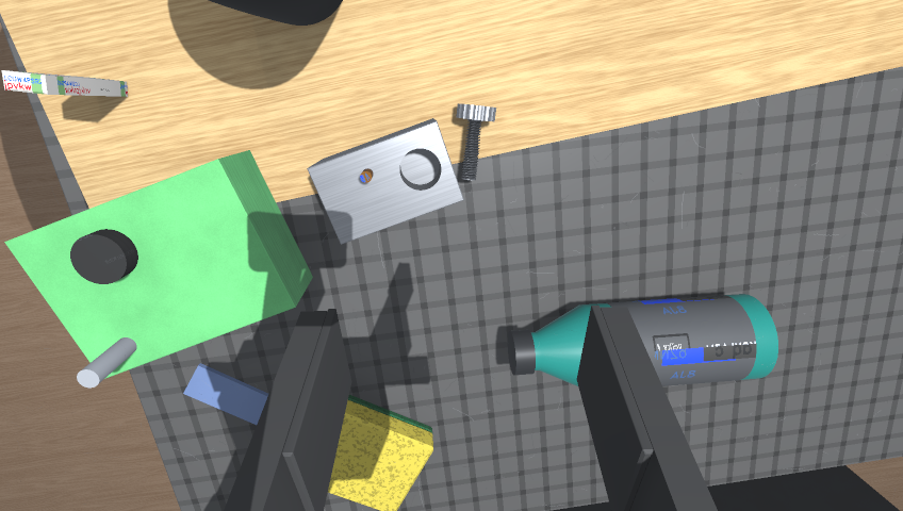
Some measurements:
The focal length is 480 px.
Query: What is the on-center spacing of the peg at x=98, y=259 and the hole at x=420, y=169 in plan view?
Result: 0.176 meters
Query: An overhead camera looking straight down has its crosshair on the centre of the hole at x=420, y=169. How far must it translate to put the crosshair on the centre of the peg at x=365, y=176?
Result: 0.029 meters
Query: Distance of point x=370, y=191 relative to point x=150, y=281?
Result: 0.134 meters
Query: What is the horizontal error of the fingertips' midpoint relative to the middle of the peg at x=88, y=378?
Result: 0.200 meters
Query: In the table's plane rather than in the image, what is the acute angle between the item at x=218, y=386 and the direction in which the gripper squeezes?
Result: 33°
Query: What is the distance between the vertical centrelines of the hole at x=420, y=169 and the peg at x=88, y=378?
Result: 0.200 meters
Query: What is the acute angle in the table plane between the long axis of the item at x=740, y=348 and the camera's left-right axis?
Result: 2°
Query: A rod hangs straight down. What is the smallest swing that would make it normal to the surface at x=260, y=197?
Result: 90°
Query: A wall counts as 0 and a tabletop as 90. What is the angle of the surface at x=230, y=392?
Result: 90°
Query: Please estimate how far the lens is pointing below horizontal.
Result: 72°
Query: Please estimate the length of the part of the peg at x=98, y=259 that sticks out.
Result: 0.011 meters
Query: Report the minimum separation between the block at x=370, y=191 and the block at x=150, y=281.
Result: 0.039 meters
